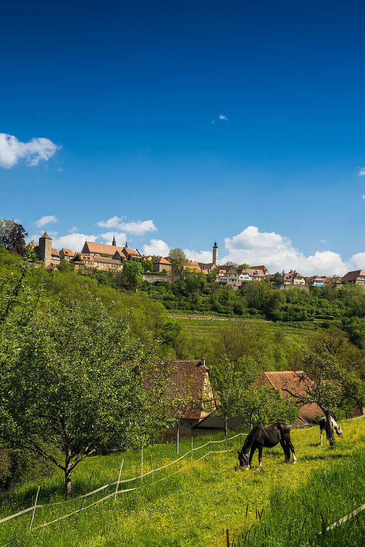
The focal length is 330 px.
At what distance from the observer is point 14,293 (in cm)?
1274

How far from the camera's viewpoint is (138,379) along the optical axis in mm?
12578

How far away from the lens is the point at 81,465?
63.3 feet

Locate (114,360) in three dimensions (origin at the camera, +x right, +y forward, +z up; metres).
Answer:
(-2.62, 12.66, -3.36)

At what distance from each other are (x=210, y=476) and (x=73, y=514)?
5.00 meters

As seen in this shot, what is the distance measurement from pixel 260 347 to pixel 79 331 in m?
49.4

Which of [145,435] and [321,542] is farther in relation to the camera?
[145,435]

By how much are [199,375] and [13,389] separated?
28096 millimetres

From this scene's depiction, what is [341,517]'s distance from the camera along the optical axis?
543 cm

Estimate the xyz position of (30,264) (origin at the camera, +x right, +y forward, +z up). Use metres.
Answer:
(-6.34, 13.65, 0.38)

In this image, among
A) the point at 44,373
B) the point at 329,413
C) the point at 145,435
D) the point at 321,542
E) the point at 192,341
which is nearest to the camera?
the point at 321,542

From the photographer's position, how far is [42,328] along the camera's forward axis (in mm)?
11602

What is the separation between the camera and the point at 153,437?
14.5 metres

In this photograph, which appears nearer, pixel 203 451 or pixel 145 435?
pixel 145 435

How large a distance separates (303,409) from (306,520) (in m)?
35.1

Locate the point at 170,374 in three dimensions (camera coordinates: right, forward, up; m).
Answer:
(-0.51, 14.40, -4.44)

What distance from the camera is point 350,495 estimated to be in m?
6.41

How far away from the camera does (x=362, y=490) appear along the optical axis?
21.0 feet

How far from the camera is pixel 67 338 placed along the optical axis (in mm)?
12781

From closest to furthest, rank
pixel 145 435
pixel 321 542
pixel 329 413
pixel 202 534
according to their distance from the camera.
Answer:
pixel 321 542, pixel 202 534, pixel 145 435, pixel 329 413

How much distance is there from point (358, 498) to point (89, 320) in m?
21.8

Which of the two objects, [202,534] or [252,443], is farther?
[252,443]

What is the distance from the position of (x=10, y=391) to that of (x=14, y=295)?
3.89 meters
